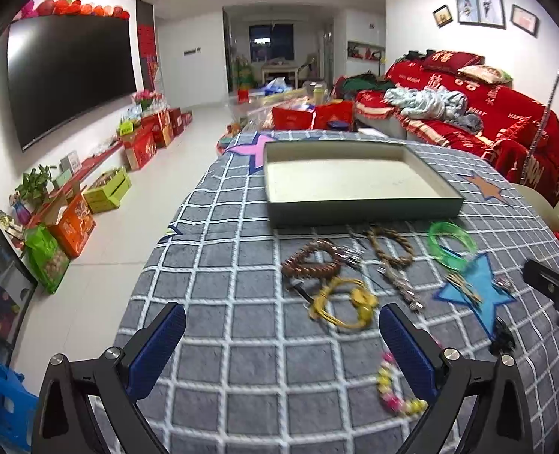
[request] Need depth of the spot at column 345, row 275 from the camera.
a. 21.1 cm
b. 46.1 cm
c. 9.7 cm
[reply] a
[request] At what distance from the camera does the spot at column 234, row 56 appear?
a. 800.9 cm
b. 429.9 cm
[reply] b
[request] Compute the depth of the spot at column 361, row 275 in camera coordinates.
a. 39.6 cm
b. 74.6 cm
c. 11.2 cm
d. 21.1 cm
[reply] d
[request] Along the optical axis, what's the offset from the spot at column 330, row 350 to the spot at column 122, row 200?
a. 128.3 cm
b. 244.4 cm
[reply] a
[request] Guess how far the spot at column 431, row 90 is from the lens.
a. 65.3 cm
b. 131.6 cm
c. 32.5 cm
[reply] b
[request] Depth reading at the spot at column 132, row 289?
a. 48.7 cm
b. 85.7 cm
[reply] b
